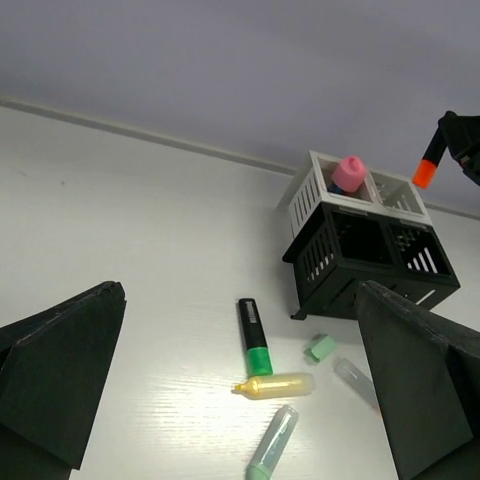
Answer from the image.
**The green cap @ 258,360 right of the gripper?
A. No B. Yes**
B.

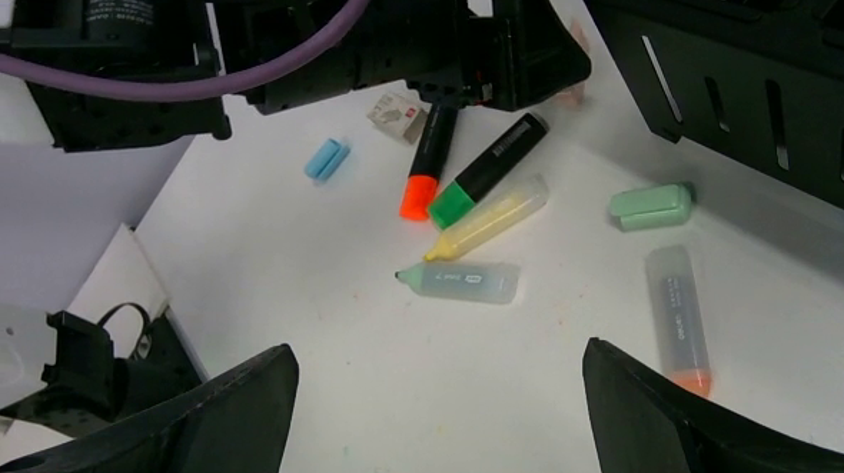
**The orange-capped marker @ 435,142 right of the gripper?
A. No B. Yes**
A.

